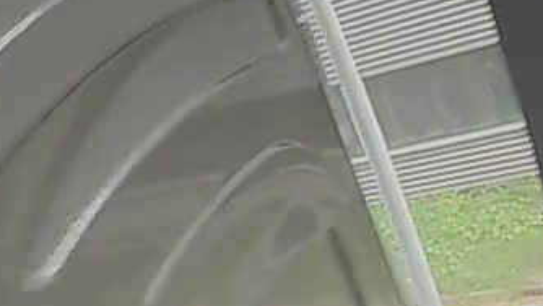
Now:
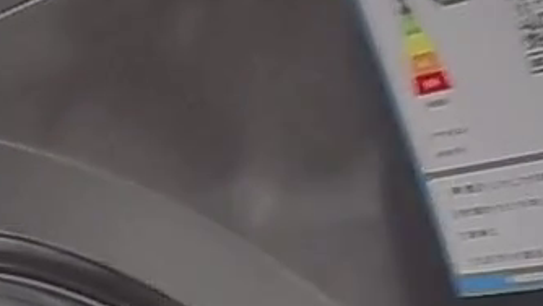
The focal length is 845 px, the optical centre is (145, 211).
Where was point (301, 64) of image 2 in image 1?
out of view
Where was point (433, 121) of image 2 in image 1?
out of view
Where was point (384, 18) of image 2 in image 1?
out of view
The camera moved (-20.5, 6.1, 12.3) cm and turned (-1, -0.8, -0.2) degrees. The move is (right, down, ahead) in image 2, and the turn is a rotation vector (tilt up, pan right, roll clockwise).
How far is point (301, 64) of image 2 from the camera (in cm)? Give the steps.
In image 1: out of view, so can't triangulate
Estimated depth ≈ 20.8 cm
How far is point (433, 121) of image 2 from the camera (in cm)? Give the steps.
In image 1: out of view, so can't triangulate
Estimated depth ≈ 19.7 cm
